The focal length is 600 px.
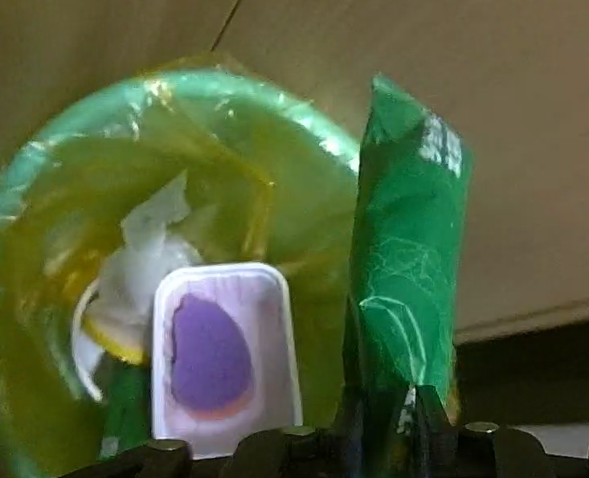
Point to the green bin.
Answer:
[3,242]

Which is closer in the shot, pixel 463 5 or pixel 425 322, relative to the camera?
pixel 425 322

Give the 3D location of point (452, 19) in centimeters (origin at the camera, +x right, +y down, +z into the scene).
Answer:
(7.4, -10.7, 26.7)

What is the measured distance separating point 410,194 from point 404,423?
70mm

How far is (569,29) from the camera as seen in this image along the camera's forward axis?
0.774 ft

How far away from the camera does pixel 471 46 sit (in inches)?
10.82

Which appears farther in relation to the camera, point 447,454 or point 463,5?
point 463,5

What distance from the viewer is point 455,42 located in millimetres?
278

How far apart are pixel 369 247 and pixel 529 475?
0.089 metres

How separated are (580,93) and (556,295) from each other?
0.197 m

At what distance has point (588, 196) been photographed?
315mm

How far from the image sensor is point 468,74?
291 mm

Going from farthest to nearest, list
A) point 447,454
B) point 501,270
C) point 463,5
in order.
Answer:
point 501,270 → point 463,5 → point 447,454

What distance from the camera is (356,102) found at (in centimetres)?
35.2

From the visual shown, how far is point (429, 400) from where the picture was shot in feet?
0.402

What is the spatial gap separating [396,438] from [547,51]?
0.683 ft

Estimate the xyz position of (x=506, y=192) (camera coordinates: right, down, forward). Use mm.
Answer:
(131, -30, 352)

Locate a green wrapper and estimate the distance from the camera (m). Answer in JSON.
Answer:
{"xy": [408, 242], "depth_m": 0.160}

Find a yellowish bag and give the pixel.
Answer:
(210, 177)

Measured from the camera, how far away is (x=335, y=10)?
300 mm
